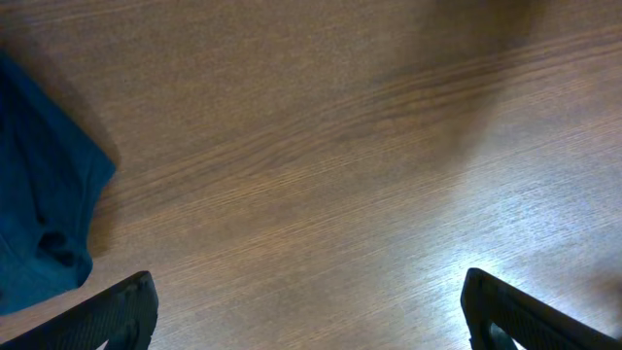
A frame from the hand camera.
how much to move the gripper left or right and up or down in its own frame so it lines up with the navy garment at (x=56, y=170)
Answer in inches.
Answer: 7.8 in left, 1.2 in down
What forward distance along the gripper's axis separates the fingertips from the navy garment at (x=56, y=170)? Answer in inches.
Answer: 5.9 in
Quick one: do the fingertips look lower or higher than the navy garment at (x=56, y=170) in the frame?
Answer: lower
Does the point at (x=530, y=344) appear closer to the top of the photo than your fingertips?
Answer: no
